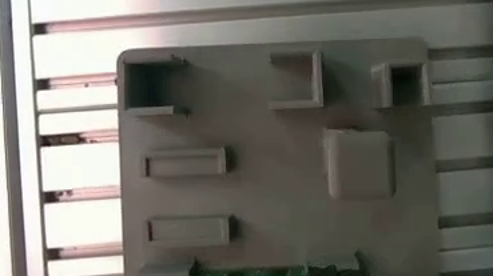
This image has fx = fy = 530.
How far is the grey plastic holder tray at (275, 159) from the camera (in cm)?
36.5
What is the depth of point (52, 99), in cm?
37.1
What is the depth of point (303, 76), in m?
0.365
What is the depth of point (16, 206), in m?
0.369
